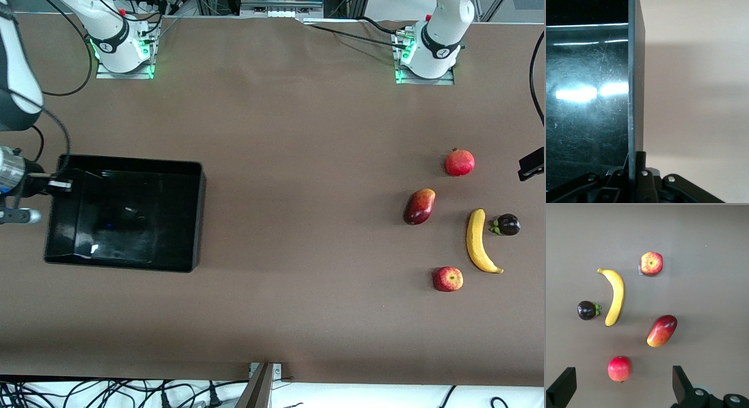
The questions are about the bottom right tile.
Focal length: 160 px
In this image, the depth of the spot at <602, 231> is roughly 513 mm.
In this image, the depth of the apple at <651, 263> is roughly 477 mm.
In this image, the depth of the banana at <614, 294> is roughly 511 mm.
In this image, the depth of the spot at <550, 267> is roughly 520 mm.
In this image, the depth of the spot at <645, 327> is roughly 561 mm.
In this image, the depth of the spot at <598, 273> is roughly 530 mm.
